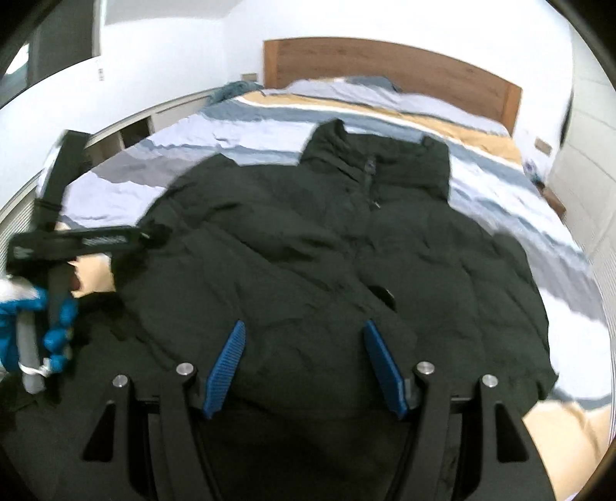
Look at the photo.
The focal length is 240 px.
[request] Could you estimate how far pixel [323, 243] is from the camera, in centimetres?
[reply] 15.7cm.
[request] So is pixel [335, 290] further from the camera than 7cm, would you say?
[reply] Yes
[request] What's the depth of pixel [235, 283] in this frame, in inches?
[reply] Pixel [235, 283] sits about 5.8in away.
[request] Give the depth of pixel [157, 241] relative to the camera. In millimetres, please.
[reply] Somewhere near 187mm.
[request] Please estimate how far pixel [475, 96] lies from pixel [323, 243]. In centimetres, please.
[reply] That's roughly 162.4cm.
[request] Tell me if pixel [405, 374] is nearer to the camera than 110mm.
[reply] Yes
